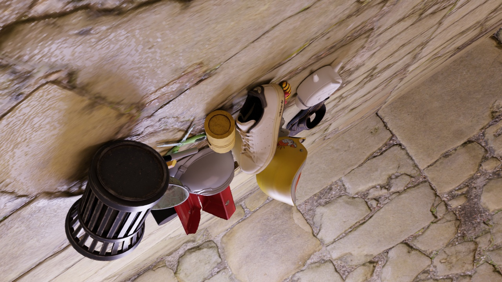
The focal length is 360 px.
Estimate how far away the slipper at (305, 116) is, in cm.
132.5
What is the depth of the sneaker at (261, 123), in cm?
86.2
